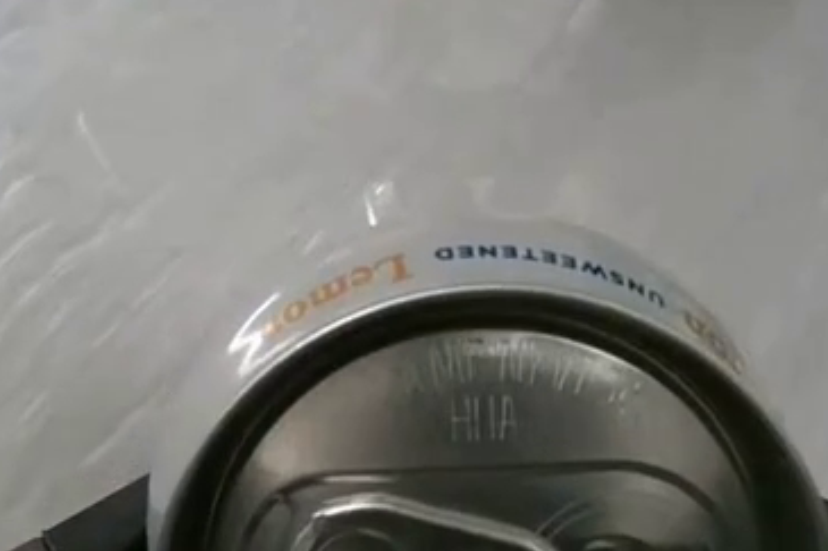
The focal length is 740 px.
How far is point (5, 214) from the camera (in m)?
0.169
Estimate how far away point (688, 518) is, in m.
0.072
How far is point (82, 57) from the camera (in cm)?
17.5
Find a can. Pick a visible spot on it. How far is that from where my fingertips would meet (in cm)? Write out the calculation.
Where the fingertips would meet: pixel (461, 481), depth: about 11.0 cm
Can: pixel (491, 536), depth: about 7.0 cm
Forward = object depth - fingertip depth = 7.0 - 11.0 = -4.0 cm
Right of the fingertips: about -0.1 cm
Down from the fingertips: about -0.2 cm
Straight-line distance = sqrt(forward^2 + right^2 + down^2) = sqrt((-4.0)^2 + (-0.1)^2 + (-0.2)^2) = 4.0 cm
